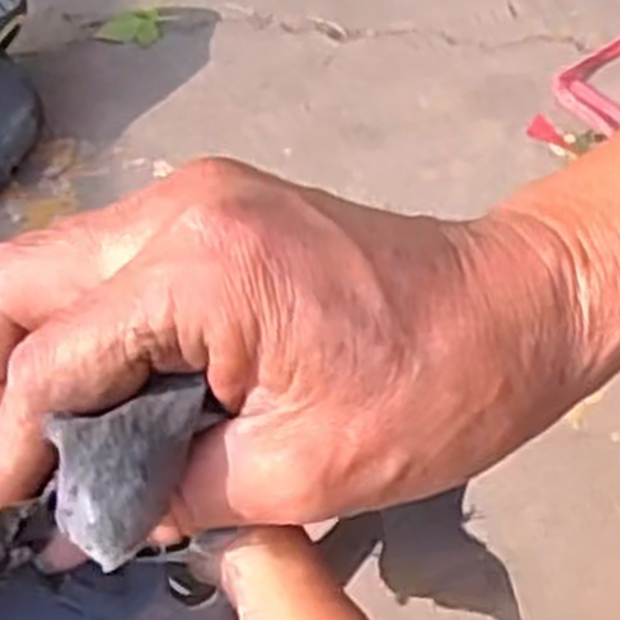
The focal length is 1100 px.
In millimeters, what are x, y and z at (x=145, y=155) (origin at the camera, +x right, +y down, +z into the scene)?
(-120, -112, 804)

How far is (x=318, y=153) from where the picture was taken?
803mm

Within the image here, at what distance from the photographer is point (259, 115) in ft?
2.673

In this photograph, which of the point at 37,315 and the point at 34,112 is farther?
the point at 34,112

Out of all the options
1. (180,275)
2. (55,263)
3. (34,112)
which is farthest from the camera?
(34,112)

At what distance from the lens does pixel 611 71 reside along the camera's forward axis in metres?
0.823

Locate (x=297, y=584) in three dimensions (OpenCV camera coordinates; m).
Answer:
(-0.003, 0.059, 0.233)

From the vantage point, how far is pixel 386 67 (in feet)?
2.755

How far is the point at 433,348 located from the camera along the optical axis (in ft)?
0.730

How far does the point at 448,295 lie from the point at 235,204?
48mm

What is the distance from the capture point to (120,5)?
2.832 feet

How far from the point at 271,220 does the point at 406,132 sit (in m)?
0.610

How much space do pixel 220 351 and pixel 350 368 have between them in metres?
0.026

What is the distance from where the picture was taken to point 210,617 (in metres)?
0.252

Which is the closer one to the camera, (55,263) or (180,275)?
(180,275)

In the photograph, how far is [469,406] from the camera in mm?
227

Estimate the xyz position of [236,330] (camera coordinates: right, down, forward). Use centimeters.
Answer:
(-1.4, 0.4, 21.4)

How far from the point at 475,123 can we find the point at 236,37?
0.195 meters

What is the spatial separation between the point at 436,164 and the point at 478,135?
0.041 meters

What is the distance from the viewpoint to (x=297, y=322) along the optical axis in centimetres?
21.3

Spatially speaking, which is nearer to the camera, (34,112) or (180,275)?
(180,275)

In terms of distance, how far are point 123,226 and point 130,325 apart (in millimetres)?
30

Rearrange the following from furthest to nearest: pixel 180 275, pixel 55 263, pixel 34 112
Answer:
pixel 34 112 > pixel 55 263 > pixel 180 275
